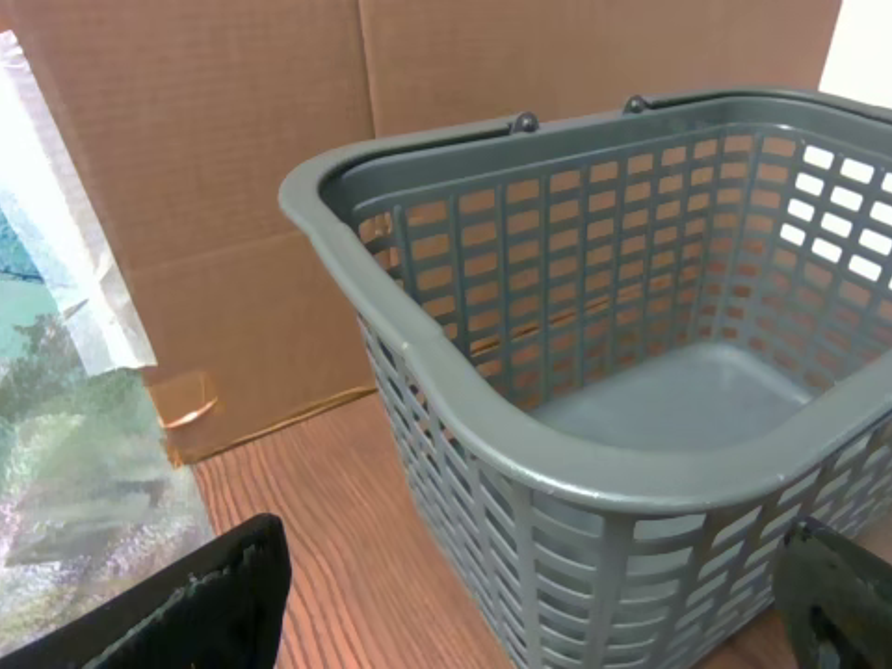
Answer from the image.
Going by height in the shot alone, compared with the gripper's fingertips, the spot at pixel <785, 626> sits lower.
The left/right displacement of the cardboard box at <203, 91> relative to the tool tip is 21.0 centimetres left.
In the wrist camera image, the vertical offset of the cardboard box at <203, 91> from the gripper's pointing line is 4.3 centimetres up.
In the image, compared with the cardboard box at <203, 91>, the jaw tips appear lower.
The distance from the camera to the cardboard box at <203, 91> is 38.5 centimetres.
